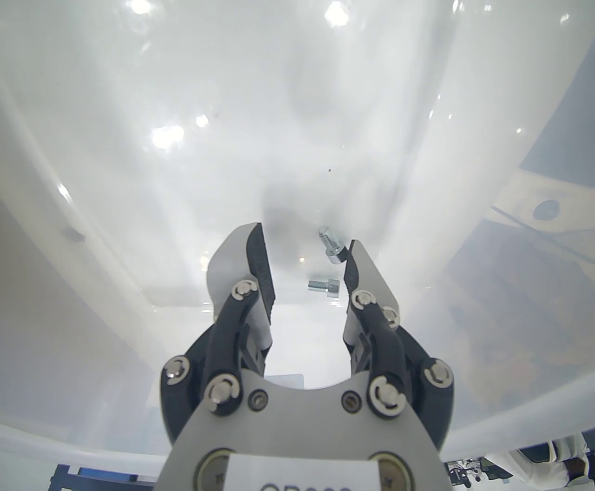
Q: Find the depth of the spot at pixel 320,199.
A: 0.134 m
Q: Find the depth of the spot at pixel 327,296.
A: 0.192 m
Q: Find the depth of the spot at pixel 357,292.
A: 0.095 m
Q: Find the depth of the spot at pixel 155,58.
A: 0.084 m
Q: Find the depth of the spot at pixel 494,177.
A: 0.114 m
